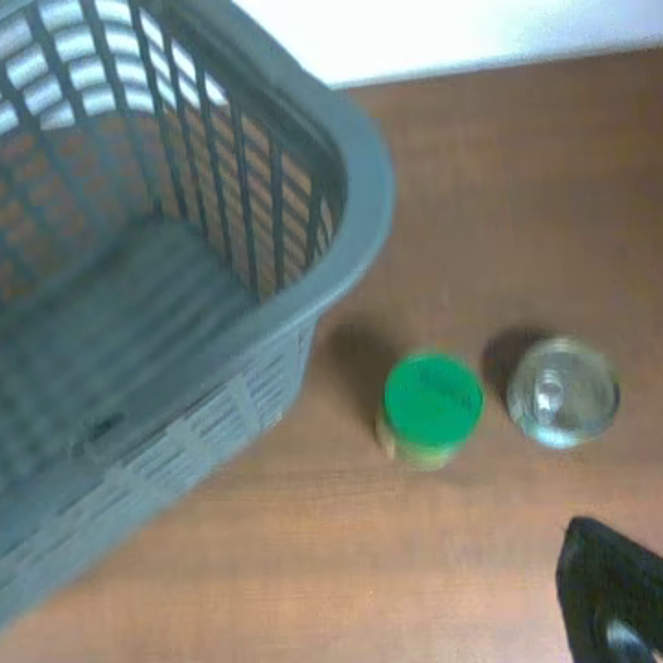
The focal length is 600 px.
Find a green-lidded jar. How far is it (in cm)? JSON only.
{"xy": [433, 396], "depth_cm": 40.5}
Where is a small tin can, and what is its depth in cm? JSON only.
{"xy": [564, 385], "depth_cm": 44.8}
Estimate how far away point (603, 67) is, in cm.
59.5
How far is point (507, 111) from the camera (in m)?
0.59
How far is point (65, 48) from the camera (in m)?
0.40
